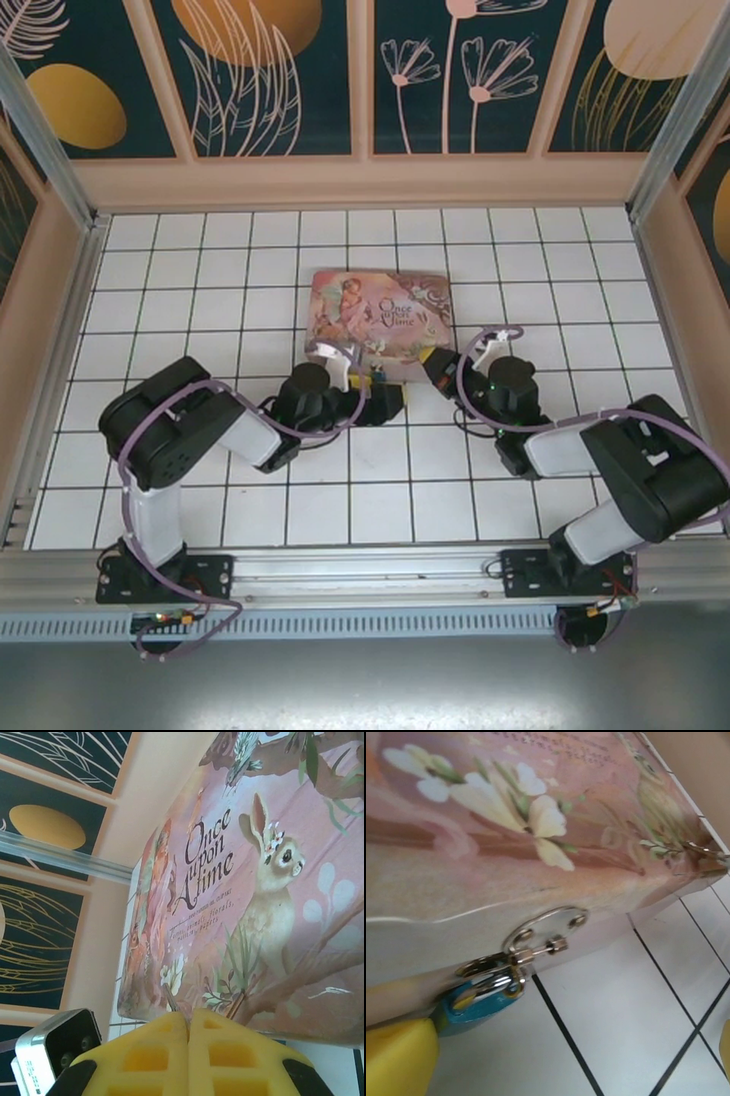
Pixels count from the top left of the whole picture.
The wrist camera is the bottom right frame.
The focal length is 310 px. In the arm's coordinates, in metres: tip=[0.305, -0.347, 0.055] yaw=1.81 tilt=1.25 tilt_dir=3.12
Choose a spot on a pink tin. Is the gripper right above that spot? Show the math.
Pink tin: pixel (482, 849)
Where the gripper would land: (508, 1066)
Error right in the picture ≈ -0.050 m
Error up in the picture ≈ 0.010 m
Picture right, in the arm's axes = (cos(yaw), sin(yaw)) = (cos(1.81), sin(1.81)) = (-0.237, 0.972)
Picture up, in the arm's axes = (-sin(yaw), cos(yaw)) = (-0.972, -0.237)
Move = error right * picture right + error up * picture up = -0.050 * (-0.237, 0.972) + 0.010 * (-0.972, -0.237) = (0.002, -0.051) m
Goal = tip + move = (0.305, -0.347) + (0.002, -0.051) = (0.307, -0.398) m
Distance to move = sqrt(0.002^2 + (-0.051)^2) = 0.051 m
Lined up (within 0.02 m)? 0.051 >= 0.02, so no
